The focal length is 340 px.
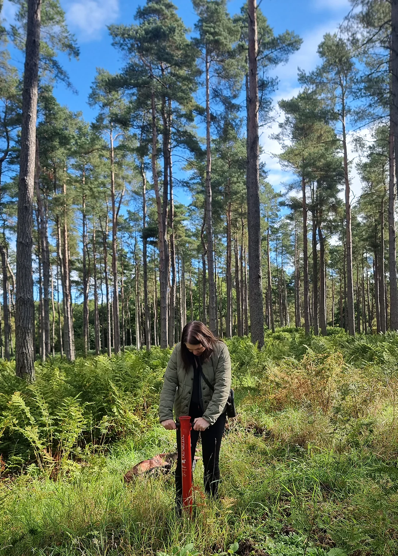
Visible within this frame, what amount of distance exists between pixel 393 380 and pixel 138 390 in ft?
16.0

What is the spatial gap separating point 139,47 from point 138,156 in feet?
15.8

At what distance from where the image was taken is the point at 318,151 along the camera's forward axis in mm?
17594

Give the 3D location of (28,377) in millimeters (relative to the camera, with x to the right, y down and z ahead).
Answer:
(-3227, 1892, 6465)

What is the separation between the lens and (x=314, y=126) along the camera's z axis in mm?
19516

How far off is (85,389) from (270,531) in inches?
151

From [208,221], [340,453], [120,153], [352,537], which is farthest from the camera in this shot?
[120,153]

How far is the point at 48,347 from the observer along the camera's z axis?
17.0 metres

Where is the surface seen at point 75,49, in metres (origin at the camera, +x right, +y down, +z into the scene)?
(-3.39, -6.29, 9.38)

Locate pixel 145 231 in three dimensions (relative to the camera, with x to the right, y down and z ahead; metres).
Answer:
(-3.26, -2.86, 20.97)

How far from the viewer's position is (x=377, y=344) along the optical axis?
9.53m

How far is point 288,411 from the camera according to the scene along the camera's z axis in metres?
5.61

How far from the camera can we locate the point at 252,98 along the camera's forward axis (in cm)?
1027

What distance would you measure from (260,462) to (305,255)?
18.2 m

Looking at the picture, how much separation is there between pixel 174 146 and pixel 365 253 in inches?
1005

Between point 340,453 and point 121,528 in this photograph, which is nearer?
point 121,528

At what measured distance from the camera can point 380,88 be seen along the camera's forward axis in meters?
10.8

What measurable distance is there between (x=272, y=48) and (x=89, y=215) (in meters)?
15.0

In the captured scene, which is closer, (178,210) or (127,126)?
(127,126)

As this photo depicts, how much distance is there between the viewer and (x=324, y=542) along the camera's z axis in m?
2.67

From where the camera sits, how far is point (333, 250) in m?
34.3

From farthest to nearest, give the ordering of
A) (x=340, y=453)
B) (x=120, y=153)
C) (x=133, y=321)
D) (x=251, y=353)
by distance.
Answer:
1. (x=133, y=321)
2. (x=120, y=153)
3. (x=251, y=353)
4. (x=340, y=453)

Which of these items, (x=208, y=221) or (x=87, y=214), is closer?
(x=208, y=221)
